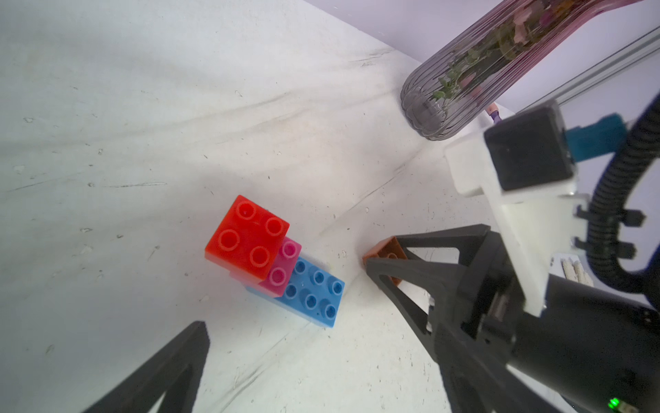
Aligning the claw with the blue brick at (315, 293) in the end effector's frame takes 7 millimeters to the left and 40 millimeters down.
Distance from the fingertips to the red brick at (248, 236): 57 millimeters.
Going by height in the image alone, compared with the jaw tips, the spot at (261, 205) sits higher.
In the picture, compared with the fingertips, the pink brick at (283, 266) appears higher.
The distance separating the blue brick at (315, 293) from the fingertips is 71 millimeters.
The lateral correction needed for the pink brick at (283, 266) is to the left.
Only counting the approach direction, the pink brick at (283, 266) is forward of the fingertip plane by 46 millimeters.
